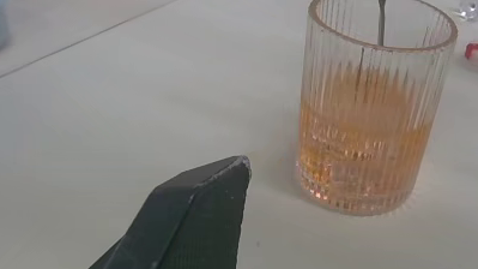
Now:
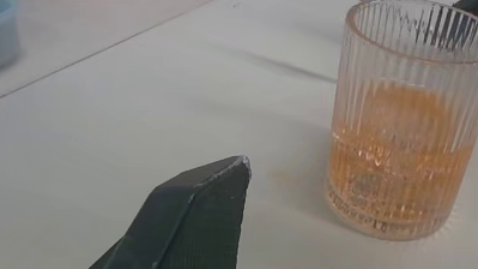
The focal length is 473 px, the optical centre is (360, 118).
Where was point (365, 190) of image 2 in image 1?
[332, 169]
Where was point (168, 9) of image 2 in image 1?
out of view
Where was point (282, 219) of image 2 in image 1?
[255, 195]
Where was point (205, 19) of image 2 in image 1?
[190, 8]
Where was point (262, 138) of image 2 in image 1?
[240, 122]
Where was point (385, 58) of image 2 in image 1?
[345, 45]
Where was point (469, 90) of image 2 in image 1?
[424, 75]
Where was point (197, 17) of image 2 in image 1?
[182, 6]
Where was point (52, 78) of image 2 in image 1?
[40, 64]
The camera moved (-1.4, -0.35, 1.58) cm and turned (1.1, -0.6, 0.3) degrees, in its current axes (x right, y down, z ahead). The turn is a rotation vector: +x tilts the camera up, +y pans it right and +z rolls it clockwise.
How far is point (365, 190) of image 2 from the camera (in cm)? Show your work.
Match in image 1: (332, 169)
Lens distortion: small
Without the rotation = (332, 169) rotated by (-1.1, 0.6, -0.3) degrees = (337, 178)
Parallax in x = 337 - 365 = -28 px
Pixels from centre = 337 - 360 = -23 px
Depth = (focal length * move right - pixels from centre * move ahead) / parallax = (473 * (-1.4) - (-23) * 1.58) / (-28) = (-662.2 - (-36.34)) / (-28) = -625.86 / (-28) = 22.4 cm
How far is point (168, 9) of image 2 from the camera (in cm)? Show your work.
Match in image 1: out of view, so can't triangulate
Depth by eye: about 41.6 cm
